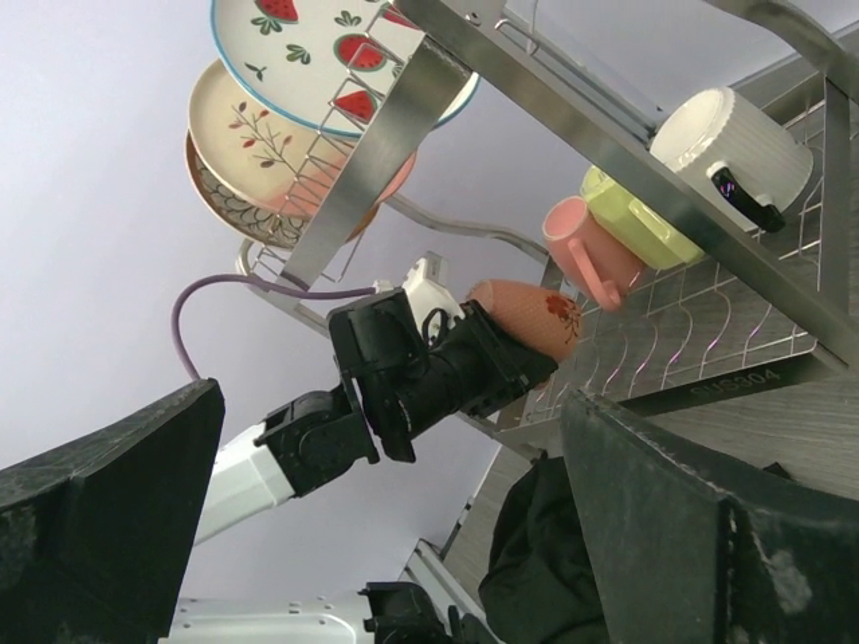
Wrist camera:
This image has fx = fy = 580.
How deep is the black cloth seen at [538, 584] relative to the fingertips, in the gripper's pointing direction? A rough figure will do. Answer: 0.04 m along the approach axis.
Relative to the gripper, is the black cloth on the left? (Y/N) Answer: N.
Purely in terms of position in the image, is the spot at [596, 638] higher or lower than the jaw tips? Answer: The spot at [596, 638] is lower in the image.
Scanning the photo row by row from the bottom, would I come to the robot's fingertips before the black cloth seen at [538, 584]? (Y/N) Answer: N.
